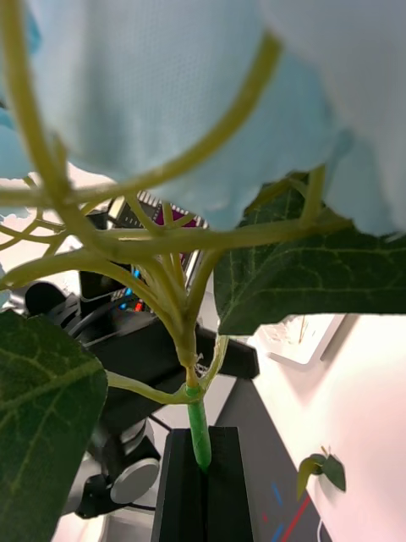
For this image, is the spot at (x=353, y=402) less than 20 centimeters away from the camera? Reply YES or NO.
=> NO
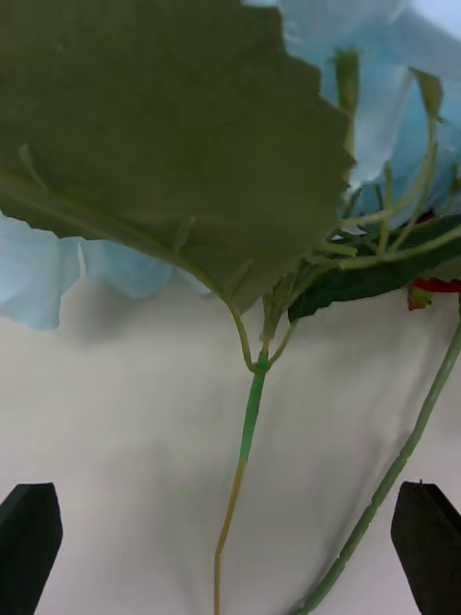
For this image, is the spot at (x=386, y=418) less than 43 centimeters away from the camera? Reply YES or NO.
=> YES
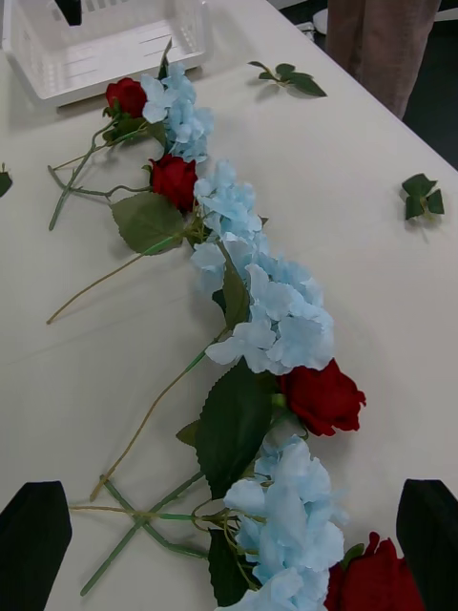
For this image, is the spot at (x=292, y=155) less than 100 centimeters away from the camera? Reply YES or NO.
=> YES
